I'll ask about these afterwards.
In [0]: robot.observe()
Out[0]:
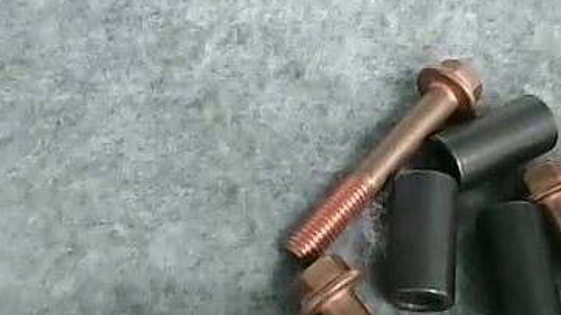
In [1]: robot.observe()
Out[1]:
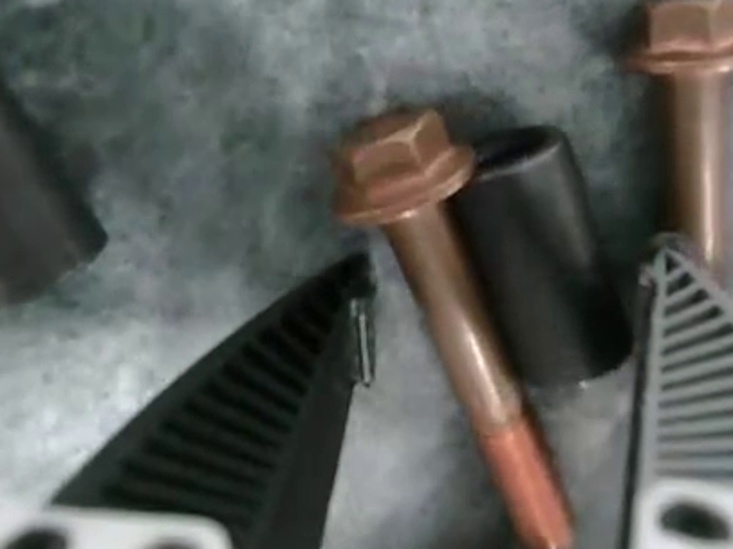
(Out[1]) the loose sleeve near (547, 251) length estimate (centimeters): 4
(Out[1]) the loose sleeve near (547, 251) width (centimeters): 2
